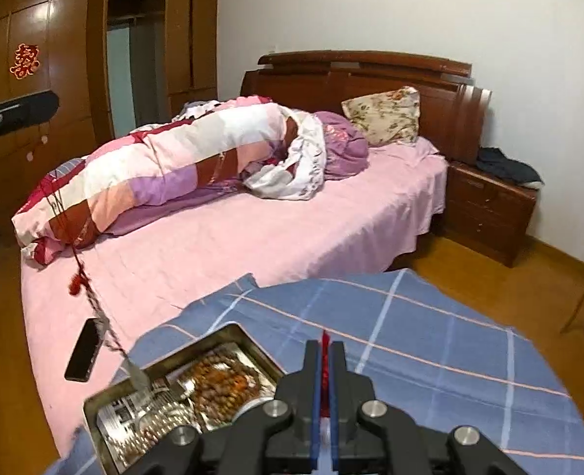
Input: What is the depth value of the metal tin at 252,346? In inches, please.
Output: 12.1 inches or so.
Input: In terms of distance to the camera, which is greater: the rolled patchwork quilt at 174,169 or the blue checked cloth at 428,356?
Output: The rolled patchwork quilt is farther.
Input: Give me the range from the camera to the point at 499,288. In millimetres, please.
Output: Maybe 1257 millimetres.
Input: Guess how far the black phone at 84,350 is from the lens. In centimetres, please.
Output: Roughly 48.0 centimetres.
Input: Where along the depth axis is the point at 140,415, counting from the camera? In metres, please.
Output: That's 0.243 metres.
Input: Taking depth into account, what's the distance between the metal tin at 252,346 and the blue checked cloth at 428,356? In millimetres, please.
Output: 203 millimetres
